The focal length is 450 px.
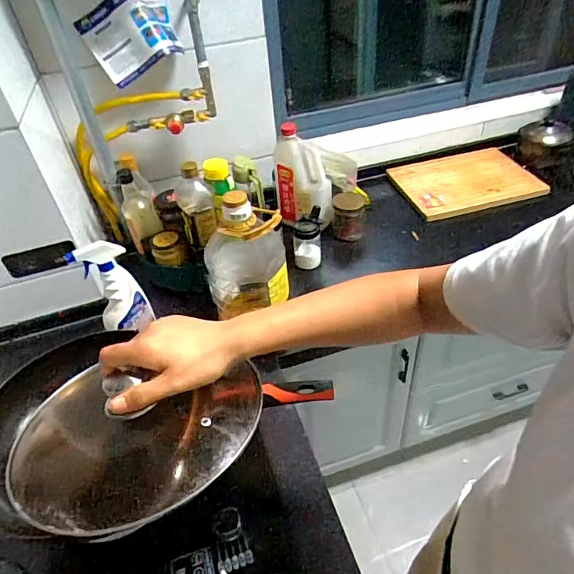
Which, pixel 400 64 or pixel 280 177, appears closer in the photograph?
pixel 280 177

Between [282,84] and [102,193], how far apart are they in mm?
582

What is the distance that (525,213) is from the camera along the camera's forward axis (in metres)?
1.217

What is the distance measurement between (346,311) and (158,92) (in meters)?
0.857

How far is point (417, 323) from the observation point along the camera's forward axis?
0.464 metres

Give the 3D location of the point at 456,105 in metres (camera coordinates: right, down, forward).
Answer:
(0.556, -0.596, 1.459)

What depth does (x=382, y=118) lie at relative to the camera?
1.452m

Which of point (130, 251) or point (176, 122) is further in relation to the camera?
point (130, 251)

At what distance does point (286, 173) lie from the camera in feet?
3.835

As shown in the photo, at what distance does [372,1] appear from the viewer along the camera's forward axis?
1.266 meters

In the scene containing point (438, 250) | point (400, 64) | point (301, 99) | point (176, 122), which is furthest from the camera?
point (400, 64)

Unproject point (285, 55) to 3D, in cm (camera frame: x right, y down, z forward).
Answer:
(-0.5, -57.8, 111.4)

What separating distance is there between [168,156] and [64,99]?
277 mm

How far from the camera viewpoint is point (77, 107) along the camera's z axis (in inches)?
41.75

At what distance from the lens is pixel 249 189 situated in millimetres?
1218

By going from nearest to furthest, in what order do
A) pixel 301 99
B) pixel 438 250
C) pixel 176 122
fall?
pixel 176 122, pixel 438 250, pixel 301 99

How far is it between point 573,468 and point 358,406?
1025 mm

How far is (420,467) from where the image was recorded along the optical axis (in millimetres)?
1592

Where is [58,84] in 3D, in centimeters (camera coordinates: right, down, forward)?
(-52.7, -46.6, 102.6)

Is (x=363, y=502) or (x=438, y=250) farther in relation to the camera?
(x=363, y=502)

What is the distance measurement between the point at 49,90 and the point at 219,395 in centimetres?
93.7

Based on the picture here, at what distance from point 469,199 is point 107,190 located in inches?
38.99

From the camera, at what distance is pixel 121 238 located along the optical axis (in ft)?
4.173
